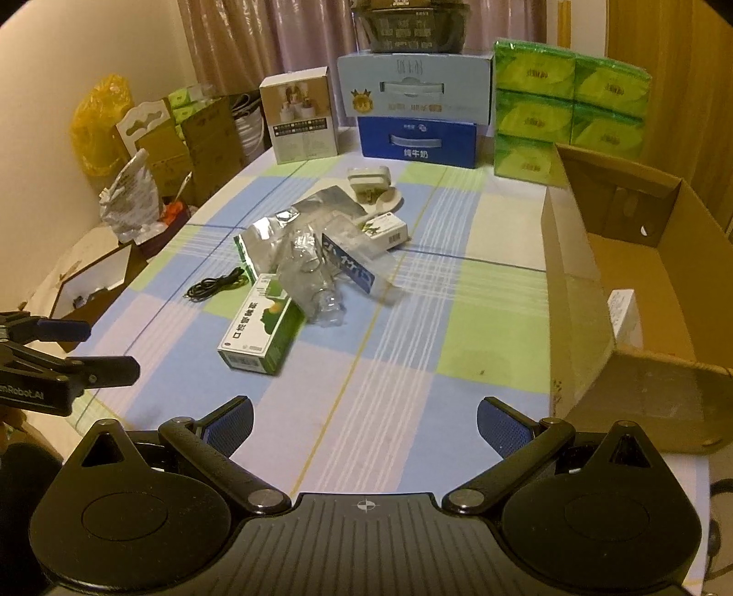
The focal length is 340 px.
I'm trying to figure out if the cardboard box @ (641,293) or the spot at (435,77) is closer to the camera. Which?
The cardboard box @ (641,293)
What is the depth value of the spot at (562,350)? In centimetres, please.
25.2 centimetres
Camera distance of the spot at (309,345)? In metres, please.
0.338 metres
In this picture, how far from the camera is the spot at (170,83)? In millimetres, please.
1378 millimetres
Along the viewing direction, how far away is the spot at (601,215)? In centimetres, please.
37.8 centimetres
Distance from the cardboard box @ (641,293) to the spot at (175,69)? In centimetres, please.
225.4 centimetres
